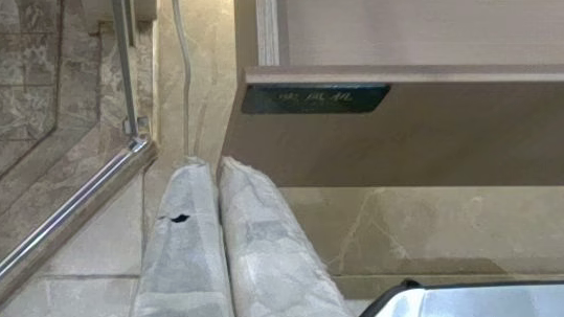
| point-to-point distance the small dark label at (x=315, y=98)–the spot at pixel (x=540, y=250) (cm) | 55.4 |
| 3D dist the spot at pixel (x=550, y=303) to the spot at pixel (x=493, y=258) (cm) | 24.9 |
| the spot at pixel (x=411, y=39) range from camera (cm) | 69.9 |
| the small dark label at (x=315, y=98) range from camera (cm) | 47.2 |
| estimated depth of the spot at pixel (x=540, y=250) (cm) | 91.4 |
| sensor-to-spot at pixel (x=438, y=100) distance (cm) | 49.6 |
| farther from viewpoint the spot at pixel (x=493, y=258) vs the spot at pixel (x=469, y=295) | spot at pixel (x=493, y=258) |
